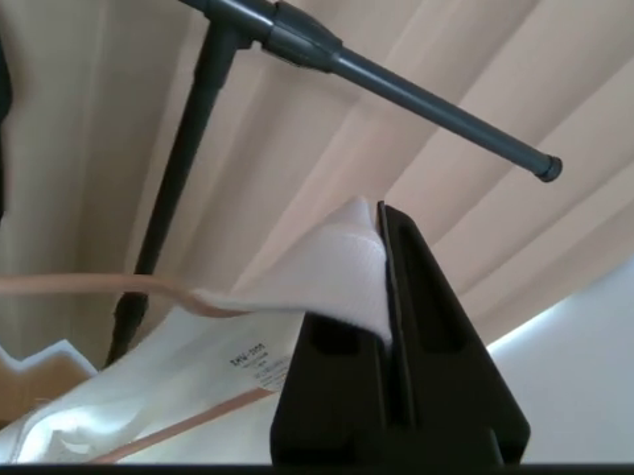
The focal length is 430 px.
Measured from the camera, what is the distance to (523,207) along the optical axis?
76.8 cm

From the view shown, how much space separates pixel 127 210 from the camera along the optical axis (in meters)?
0.813

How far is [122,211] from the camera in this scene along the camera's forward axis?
817 mm

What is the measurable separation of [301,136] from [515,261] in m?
0.527

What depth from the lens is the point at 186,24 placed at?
566mm

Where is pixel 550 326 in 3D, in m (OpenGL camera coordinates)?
(0.563, -0.215, -1.008)

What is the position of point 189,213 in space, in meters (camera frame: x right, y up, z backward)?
(-0.235, 0.046, -0.821)

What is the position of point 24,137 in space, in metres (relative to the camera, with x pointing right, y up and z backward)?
(-0.452, 0.155, -0.691)

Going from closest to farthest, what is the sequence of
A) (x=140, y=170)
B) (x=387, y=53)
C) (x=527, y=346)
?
(x=387, y=53) < (x=140, y=170) < (x=527, y=346)

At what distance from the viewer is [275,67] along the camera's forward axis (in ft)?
1.990

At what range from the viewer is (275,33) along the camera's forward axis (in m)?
0.281

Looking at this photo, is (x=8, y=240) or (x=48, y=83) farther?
(x=8, y=240)

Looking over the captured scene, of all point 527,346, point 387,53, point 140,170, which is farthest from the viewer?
point 527,346

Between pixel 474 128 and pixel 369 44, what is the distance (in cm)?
29.0

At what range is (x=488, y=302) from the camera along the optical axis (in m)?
0.995

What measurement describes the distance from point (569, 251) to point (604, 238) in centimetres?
6.6

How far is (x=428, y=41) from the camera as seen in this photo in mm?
561

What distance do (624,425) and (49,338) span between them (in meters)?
1.372

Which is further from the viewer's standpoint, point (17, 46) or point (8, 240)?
point (8, 240)

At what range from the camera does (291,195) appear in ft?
2.557

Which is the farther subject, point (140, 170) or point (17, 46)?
point (140, 170)

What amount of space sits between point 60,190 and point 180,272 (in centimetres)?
28.3

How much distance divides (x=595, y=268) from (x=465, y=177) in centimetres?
41.0
